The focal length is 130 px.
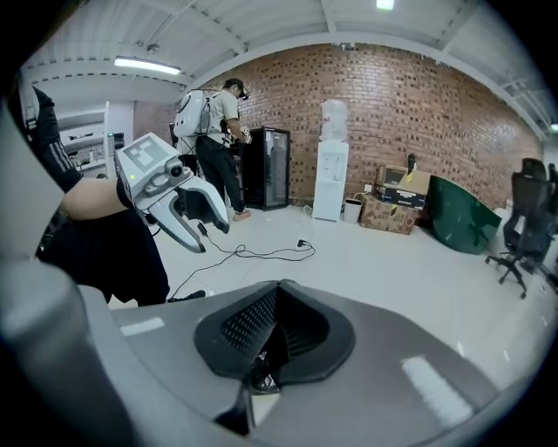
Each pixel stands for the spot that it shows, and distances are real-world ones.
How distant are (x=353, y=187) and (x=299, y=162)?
81.1 cm

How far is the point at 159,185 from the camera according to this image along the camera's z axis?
147mm

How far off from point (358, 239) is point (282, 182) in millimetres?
1217

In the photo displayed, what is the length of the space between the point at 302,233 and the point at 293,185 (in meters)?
0.95

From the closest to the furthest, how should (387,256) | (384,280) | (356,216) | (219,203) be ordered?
(219,203)
(384,280)
(387,256)
(356,216)

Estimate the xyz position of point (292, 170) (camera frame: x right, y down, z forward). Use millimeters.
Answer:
(187, -707, 1841)

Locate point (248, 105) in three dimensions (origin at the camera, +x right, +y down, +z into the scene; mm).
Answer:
(-508, -1832, 1690)

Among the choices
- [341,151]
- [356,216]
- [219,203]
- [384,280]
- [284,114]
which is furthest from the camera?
[284,114]

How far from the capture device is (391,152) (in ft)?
4.00

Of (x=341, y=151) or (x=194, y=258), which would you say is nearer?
(x=194, y=258)

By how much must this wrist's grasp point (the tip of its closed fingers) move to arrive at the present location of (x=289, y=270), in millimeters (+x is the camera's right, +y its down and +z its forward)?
(65, 263, 676)

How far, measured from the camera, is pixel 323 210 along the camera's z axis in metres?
1.46

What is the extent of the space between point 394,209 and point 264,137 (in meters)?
1.68

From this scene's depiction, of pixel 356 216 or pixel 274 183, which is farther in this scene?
pixel 274 183

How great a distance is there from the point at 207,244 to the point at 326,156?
1.40m

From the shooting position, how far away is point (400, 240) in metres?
1.04

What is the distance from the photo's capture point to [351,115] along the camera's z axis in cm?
125.4

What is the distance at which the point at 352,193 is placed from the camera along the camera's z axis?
1.62 meters

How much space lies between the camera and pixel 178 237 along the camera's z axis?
0.14 m

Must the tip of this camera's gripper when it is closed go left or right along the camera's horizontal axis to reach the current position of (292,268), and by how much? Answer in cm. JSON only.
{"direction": "right", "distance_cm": 8.8}

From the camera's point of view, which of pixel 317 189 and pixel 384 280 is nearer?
pixel 384 280

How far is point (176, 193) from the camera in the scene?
16.5 cm

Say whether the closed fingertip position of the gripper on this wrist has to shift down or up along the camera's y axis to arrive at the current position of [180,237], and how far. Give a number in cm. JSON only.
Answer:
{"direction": "up", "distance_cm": 3.0}

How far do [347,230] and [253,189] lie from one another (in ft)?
4.24

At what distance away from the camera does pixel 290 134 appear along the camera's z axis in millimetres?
1653

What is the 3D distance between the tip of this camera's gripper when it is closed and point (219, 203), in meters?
0.15

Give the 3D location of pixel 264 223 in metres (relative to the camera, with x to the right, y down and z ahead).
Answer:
(-0.164, 0.041, 1.422)
